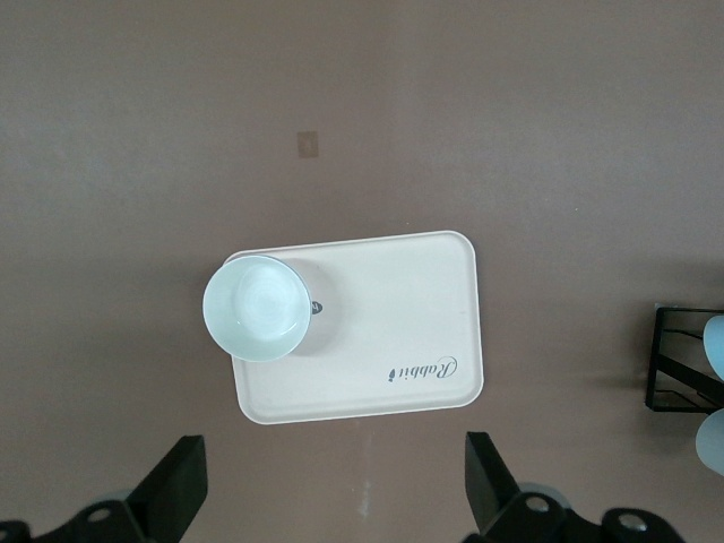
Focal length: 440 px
true distance the spot at (x=610, y=460) to the spot at (x=621, y=309):
200 millimeters.
true distance the spot at (x=201, y=57) to the spot at (x=153, y=171):
144 millimeters.
true distance the spot at (x=247, y=434) to the spot at (x=204, y=18):
504 millimeters.
depth reading for the spot at (x=610, y=460):
561 millimeters.
